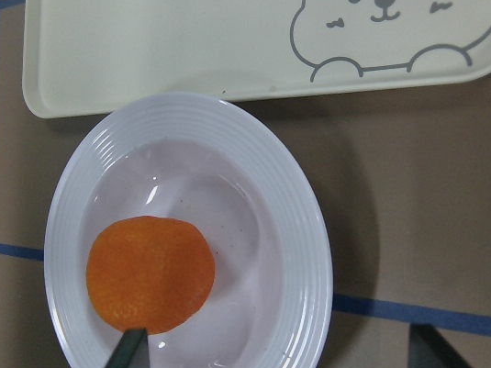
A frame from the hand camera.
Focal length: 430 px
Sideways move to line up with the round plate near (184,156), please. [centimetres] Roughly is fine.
Best guess: 5 centimetres left.

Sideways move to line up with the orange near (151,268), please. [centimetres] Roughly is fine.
Best guess: 6 centimetres left.

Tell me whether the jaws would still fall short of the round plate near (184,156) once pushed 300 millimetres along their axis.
No

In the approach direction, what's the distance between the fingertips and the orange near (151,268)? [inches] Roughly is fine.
That'd be 3 inches.

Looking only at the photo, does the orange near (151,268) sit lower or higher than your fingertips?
In the photo, the orange near (151,268) appears higher than the fingertips.

